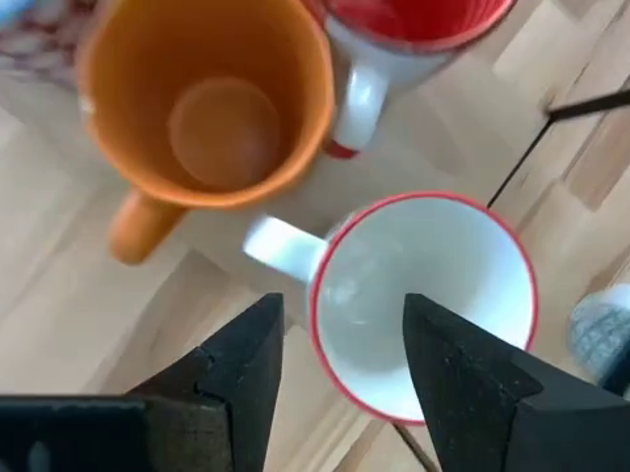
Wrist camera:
Comparing the surface at <517, 247> with the orange mug at <205, 105>, the nearer to the camera is the surface at <517, 247>.
In the depth comparison of the surface at <211, 331> and the surface at <234, 144>, the closer one is the surface at <234, 144>.
Seen from the camera, the surface at <391, 148> lies at a depth of 10 inches.
The picture puts the surface at <85, 296> at a depth of 11 inches.
Straight-line distance, the orange mug at <205, 105> to the surface at <391, 148>: 4 inches.
